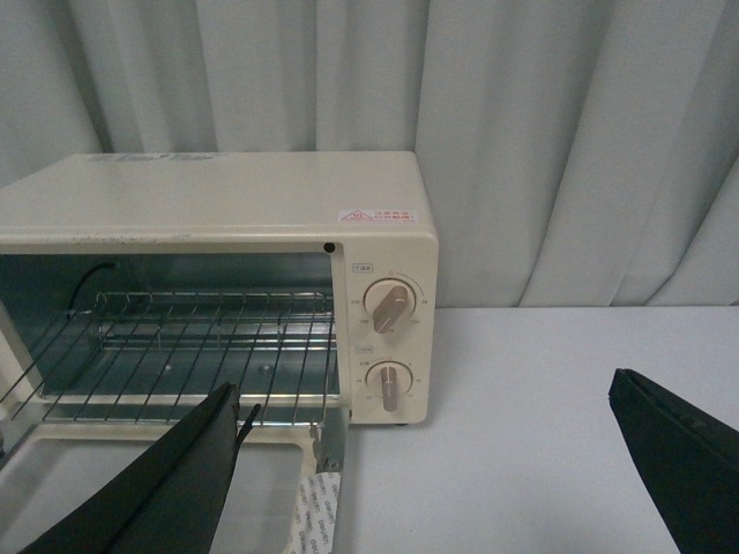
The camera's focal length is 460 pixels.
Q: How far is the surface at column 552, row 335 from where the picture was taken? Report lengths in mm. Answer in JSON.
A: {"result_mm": 538}
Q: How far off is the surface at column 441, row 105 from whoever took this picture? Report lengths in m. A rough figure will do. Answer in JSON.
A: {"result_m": 0.43}
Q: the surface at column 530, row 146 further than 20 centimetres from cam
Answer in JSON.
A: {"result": true}
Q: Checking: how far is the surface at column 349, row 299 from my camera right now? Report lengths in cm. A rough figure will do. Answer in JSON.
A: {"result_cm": 32}
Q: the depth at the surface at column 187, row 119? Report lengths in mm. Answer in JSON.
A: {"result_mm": 460}
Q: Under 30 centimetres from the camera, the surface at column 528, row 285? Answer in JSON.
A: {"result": false}
